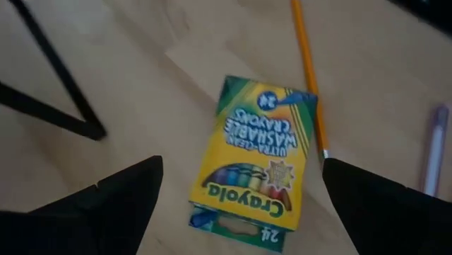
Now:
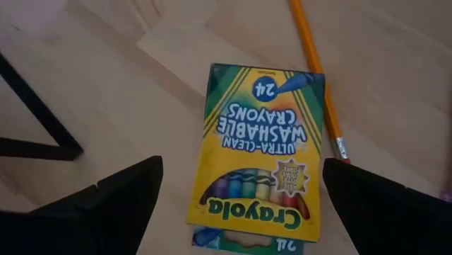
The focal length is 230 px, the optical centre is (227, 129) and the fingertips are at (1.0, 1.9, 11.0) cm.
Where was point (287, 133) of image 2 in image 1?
[281, 139]
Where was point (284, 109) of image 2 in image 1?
[281, 119]
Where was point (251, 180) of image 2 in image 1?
[246, 173]
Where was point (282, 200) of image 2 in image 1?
[270, 192]
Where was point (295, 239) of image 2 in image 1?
[277, 226]
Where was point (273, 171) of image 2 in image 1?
[265, 168]
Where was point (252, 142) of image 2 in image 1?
[251, 142]
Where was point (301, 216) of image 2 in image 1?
[284, 207]
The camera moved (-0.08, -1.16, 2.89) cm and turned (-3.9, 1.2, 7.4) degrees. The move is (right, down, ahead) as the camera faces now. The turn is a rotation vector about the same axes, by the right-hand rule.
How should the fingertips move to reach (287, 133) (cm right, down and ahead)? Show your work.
In image 1: (281, 139)
Lens distortion: small
Corrected for the turn = (281, 139) rotated by (3.9, -1.2, -7.4) degrees = (276, 117)
Shift in y = 117 − 133 = -16 px
Pixels from centre = 117 − 129 = -12 px
Depth = (focal length × move down − pixels from centre × move ahead) ÷ shift = (230 × (-1.16) − (-12) × 2.89) ÷ (-16) = (-266.8 − (-34.68)) ÷ (-16) = -232.12 ÷ (-16) = 14.5 cm
Right of the camera = (x − centre x) × depth ÷ focal length = (287 − 227) × 14.5 ÷ 230 = 3.8 cm
Down from the camera = (y − centre y) × depth ÷ focal length = (133 − 129) × 14.5 ÷ 230 = 0.3 cm
From the fingertips = (right, down, depth) − fingertips = (3.8, 0.3, 14.5) − (1.0, 1.9, 11.0) = (2.8, -1.6, 3.5) cm
If I closed now, would that point be between the fingertips? no
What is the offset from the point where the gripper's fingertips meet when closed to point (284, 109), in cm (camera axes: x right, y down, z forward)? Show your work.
In image 1: (281, 119)
Lens distortion: small
Corrected for the turn = (281, 119) rotated by (3.9, -1.2, -7.4) degrees = (274, 97)
Shift in y = 97 − 109 = -12 px
Pixels from centre = 97 − 129 = -32 px
Depth = (focal length × move down − pixels from centre × move ahead) ÷ shift = (230 × (-1.16) − (-32) × 2.89) ÷ (-12) = (-266.8 − (-92.48)) ÷ (-12) = -174.32 ÷ (-12) = 14.5 cm
Right of the camera = (x − centre x) × depth ÷ focal length = (284 − 227) × 14.5 ÷ 230 = 3.6 cm
Down from the camera = (y − centre y) × depth ÷ focal length = (109 − 129) × 14.5 ÷ 230 = -1.3 cm
From the fingertips = (right, down, depth) − fingertips = (3.6, -1.3, 14.5) − (1.0, 1.9, 11.0) = (2.6, -3.2, 3.5) cm
If I closed now, would that point be between the fingertips? no
